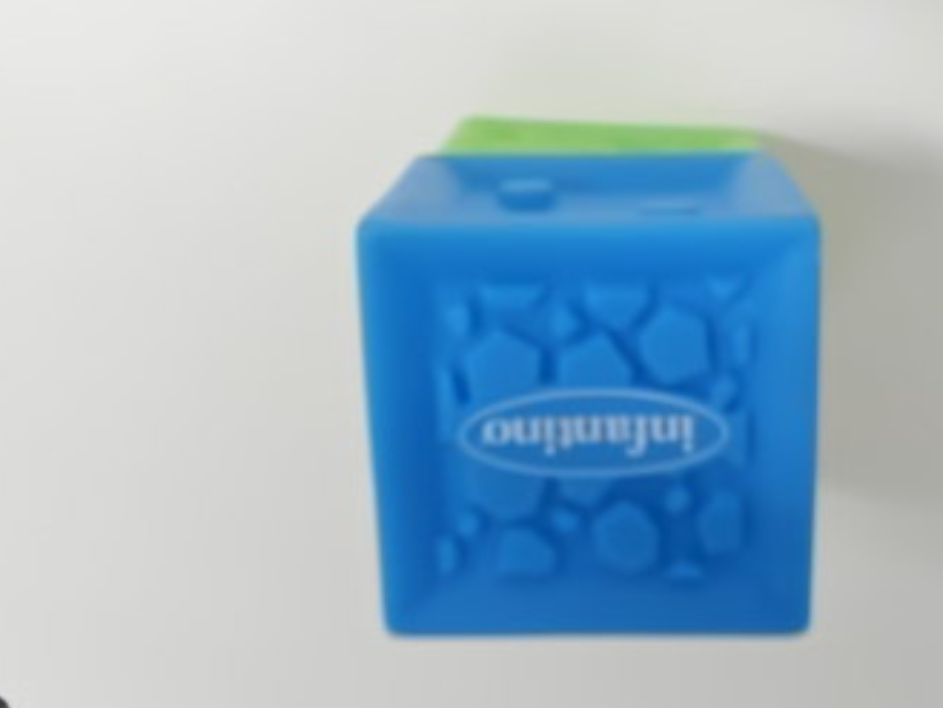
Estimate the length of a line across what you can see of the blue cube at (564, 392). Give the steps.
True size ≈ 5.2 cm
Edge pixels: (371, 392), (815, 392)
Size in the image = 815 − 371 = 444 px
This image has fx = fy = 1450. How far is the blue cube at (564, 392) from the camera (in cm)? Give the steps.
Depth = focal length × true size ÷ size in the image = 1450 × 5.2 ÷ 444 = 17.0 cm
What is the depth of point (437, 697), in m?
0.296
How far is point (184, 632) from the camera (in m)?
0.292
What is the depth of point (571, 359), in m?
0.170
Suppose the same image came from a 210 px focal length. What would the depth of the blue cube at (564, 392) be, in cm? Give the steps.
Depth = focal length × true size ÷ size in the image = 210 × 5.2 ÷ 444 = 2.5 cm
